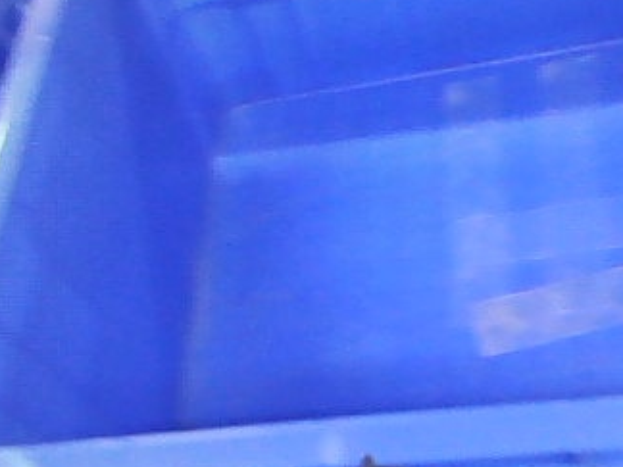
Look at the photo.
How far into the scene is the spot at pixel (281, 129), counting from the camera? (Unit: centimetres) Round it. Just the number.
56
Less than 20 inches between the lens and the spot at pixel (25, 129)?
yes
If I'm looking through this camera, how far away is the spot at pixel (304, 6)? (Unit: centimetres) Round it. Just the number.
52
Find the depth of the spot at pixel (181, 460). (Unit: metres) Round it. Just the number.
0.27
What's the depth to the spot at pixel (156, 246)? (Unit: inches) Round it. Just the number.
19
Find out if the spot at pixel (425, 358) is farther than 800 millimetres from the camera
no
